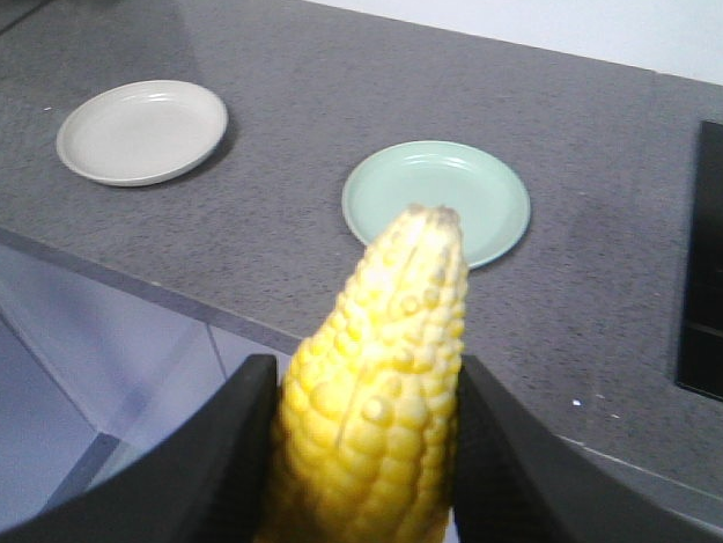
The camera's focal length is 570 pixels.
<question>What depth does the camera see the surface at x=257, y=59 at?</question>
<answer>~860 mm</answer>
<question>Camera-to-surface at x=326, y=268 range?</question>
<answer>~598 mm</answer>
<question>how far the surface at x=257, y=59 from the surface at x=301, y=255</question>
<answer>~402 mm</answer>
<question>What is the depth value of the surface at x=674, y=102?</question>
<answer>~774 mm</answer>
